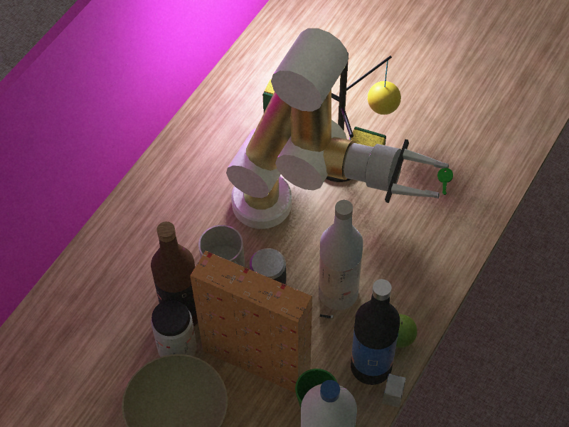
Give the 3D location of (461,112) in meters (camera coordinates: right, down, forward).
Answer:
(0.374, -0.214, 2.305)

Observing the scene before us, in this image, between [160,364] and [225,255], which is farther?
[225,255]

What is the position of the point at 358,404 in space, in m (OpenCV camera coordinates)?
(0.132, 0.343, 1.955)

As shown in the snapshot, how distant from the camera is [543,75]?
2.356m

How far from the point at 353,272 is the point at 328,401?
0.361m

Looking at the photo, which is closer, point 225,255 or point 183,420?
point 183,420

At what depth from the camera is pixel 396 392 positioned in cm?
191.5

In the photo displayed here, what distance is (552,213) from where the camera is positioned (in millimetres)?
2947

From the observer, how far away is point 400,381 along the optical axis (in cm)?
192.7

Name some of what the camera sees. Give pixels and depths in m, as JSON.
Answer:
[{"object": "bottle", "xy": [173, 270], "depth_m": 1.865}]

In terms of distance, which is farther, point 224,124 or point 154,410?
point 224,124

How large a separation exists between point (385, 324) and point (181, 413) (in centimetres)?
41.8

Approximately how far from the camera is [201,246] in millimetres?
2073

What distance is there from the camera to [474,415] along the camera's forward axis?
264.2 centimetres

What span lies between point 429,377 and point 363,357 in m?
0.849

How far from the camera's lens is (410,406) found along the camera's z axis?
265.6 centimetres

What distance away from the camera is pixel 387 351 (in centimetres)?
187.0

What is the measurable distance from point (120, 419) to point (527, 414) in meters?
1.130
